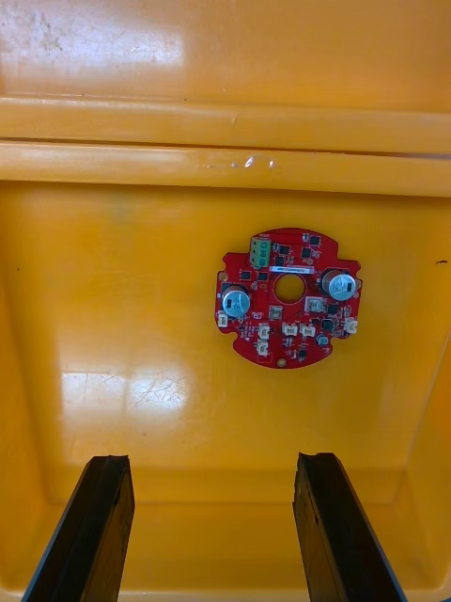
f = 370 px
Measured horizontally, which side edge of the photo is a longer distance from the yellow bin near (122, 172): right or left?
(A) left (B) right
Answer:
(B)
In a right-to-left scan of the image, is the yellow bin near (122, 172) met before or after the midpoint?
(A) after (B) before
Answer:
(A)
